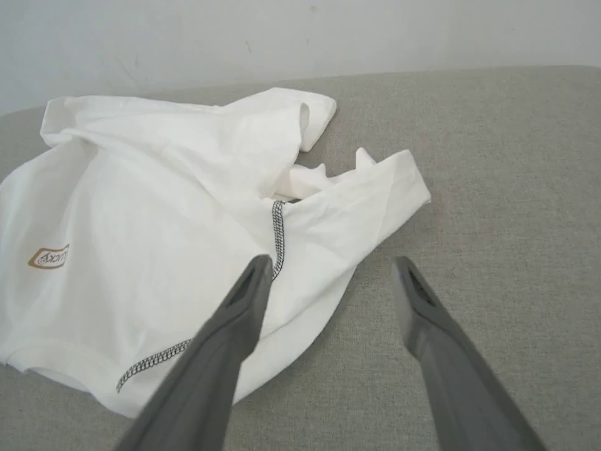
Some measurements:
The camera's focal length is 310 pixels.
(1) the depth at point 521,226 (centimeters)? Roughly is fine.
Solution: Roughly 22 cm
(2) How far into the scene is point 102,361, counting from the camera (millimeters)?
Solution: Roughly 224 mm
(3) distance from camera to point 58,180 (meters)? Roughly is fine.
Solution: Roughly 0.34 m
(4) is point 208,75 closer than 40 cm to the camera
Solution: No
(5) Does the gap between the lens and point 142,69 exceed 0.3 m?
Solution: Yes
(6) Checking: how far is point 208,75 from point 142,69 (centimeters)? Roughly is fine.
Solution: Roughly 13 cm
